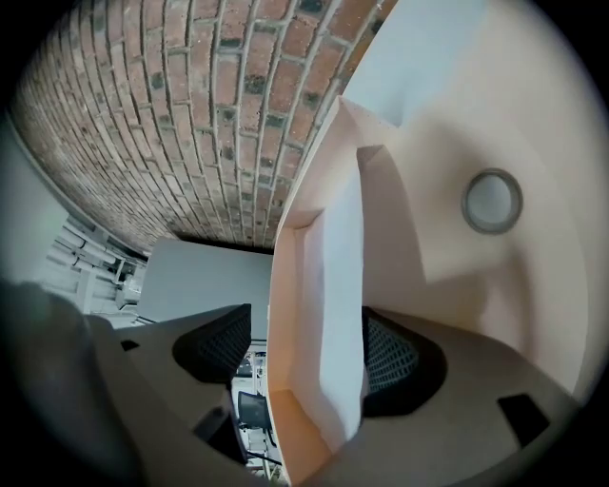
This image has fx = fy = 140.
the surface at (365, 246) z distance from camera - 12.2 cm
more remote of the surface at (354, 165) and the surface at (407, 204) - the surface at (354, 165)
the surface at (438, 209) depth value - 6.0 cm
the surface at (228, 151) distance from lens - 32.7 cm
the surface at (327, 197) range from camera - 16.6 cm
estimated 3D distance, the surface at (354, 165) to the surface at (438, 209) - 8.4 cm
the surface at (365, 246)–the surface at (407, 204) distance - 5.3 cm
